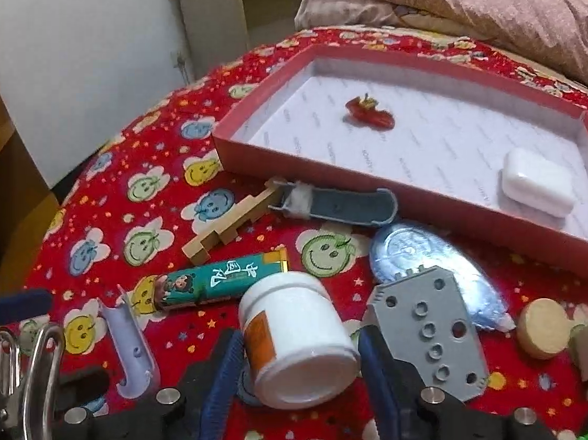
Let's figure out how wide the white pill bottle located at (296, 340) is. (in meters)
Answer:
Maybe 0.038 m.
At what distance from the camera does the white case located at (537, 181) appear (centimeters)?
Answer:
Looks like 15.9 cm.
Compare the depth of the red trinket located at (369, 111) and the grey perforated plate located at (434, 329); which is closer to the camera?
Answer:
That would be the grey perforated plate.
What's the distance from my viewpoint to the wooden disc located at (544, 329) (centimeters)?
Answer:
Its depth is about 12.3 cm.
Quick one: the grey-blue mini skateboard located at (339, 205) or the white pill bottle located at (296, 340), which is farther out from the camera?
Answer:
The grey-blue mini skateboard is further away.
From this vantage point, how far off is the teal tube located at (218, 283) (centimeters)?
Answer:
That's 16.3 cm.
